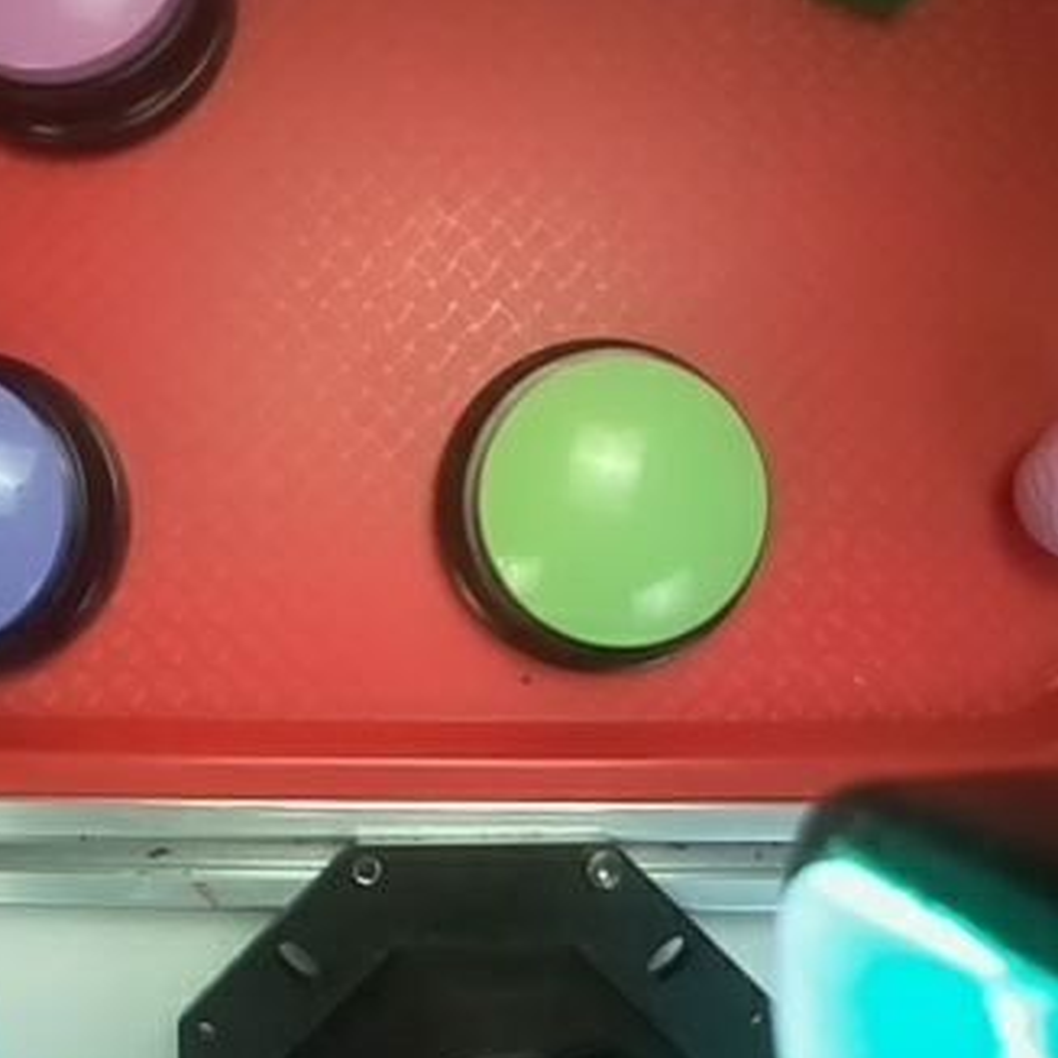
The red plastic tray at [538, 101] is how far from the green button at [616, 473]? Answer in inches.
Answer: 4.5 in.
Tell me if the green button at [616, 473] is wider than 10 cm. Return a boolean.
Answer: False
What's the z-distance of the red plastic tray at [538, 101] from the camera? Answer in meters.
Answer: 0.291 m.
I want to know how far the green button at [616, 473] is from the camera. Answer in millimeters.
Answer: 253 mm.
